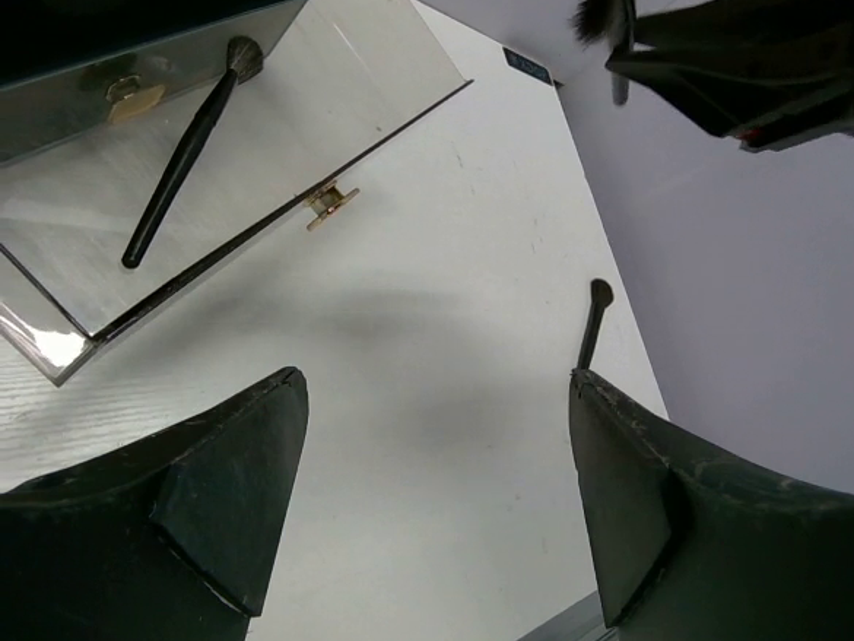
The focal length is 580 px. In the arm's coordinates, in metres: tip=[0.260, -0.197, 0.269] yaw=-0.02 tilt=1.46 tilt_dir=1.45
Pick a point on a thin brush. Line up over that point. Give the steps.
Thin brush: at (154, 215)
Going straight down, the gripper lands at: (126, 522)
Gap right in the picture ≈ -0.052 m, ignoring height (the point only appears right of the landing spot because of the viewpoint)
Gap up in the picture ≈ 0.130 m
Picture right, in the arm's axes = (cos(yaw), sin(yaw)) = (cos(-0.02), sin(-0.02)) = (1.000, -0.020)
Picture up, in the arm's axes = (-sin(yaw), cos(yaw)) = (0.020, 1.000)
Move = gap right × picture right + gap up × picture up = -0.052 × (1.000, -0.020) + 0.130 × (0.020, 1.000) = (-0.049, 0.131) m
Goal = tip + move = (0.260, -0.197) + (-0.049, 0.131) = (0.211, -0.066) m
Length of the move = √((-0.049)² + 0.131²) = 0.140 m
Lined up before moving (within 0.02 m)? 0.140 ≥ 0.02, so no
